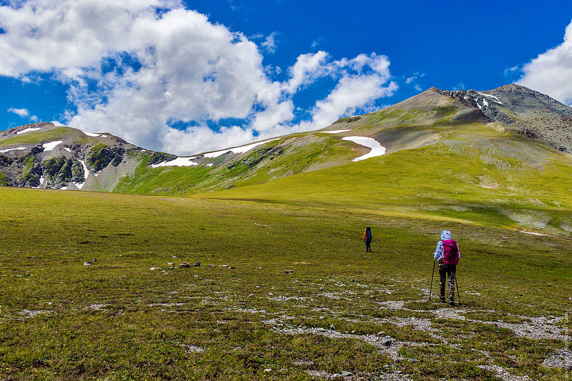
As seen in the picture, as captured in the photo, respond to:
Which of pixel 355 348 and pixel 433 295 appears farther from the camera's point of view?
pixel 433 295

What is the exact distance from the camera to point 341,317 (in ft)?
46.9

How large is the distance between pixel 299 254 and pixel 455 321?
784 inches

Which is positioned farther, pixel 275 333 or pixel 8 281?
pixel 8 281

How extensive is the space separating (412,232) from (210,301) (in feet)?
144

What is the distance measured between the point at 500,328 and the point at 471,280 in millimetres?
13915

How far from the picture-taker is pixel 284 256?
31219 millimetres

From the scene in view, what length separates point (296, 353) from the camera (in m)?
10.3

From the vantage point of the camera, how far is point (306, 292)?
18688mm

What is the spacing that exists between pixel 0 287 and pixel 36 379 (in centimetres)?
1193

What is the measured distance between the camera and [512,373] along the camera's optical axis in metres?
9.27

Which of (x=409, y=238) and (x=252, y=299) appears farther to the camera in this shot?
(x=409, y=238)

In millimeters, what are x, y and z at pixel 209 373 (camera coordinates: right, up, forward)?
(-2328, -5580, 8805)

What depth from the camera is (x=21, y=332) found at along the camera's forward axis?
10734 mm

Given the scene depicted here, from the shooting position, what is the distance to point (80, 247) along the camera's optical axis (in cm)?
2828

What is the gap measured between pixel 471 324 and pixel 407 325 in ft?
10.9

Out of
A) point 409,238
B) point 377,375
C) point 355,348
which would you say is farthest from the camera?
point 409,238

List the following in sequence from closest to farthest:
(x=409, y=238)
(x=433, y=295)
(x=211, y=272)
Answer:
(x=433, y=295), (x=211, y=272), (x=409, y=238)

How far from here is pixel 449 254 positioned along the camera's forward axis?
17.6 metres

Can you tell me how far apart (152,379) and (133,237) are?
1156 inches

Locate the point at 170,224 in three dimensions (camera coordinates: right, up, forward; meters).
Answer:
(-17.52, -5.13, 43.78)

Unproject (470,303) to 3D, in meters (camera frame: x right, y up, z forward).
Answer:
(11.25, -6.89, 17.58)

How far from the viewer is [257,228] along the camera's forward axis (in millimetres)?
46125
